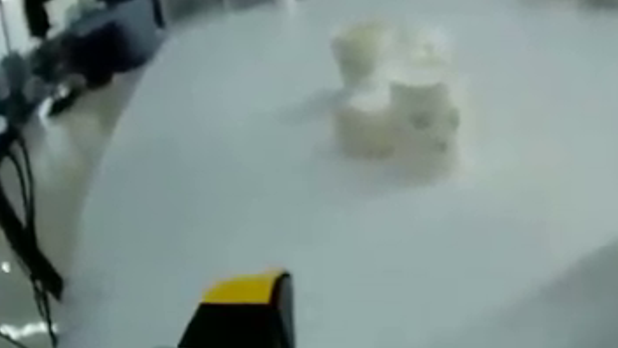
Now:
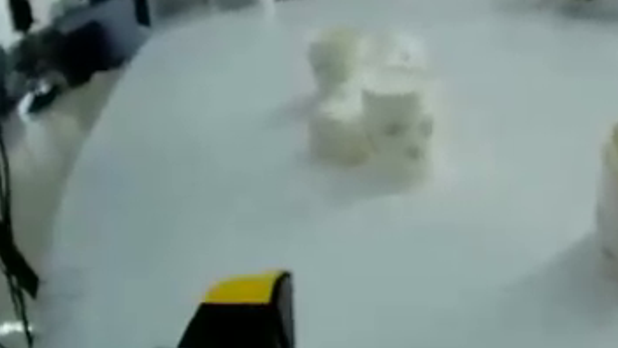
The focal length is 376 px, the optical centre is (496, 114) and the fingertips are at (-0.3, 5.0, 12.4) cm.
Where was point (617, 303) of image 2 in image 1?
out of view
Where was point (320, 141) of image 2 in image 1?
[345, 136]
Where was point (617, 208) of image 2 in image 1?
out of view
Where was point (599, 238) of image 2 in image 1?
out of view
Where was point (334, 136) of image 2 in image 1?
[360, 130]
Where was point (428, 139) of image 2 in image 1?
[455, 133]
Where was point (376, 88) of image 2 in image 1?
[403, 80]
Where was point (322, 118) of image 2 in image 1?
[347, 113]
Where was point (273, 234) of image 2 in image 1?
[295, 231]
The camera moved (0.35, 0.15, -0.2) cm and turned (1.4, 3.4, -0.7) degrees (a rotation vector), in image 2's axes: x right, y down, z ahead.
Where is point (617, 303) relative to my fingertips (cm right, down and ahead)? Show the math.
Same point in image 1: out of view, so can't triangulate
Depth ≈ 21.0 cm
Right of the camera ≈ 7.7 cm
Down from the camera ≈ 12.1 cm
From the fingertips = (right, down, depth) − fingertips = (7.7, 12.1, 21.0) − (-0.3, 5.0, 12.4) = (8.0, 7.1, 8.6) cm
Is that point where the fingertips would close? no
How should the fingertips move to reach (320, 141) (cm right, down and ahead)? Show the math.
Same point in image 1: (345, 136)
Lens distortion: too large to triangulate
Depth ≈ 31.3 cm
Right of the camera ≈ -16.0 cm
Down from the camera ≈ 2.4 cm
From the fingertips = (right, down, depth) − fingertips = (-16.0, 2.4, 31.3) − (-0.3, 5.0, 12.4) = (-15.7, -2.6, 18.9) cm
Is that point where the fingertips would close? no
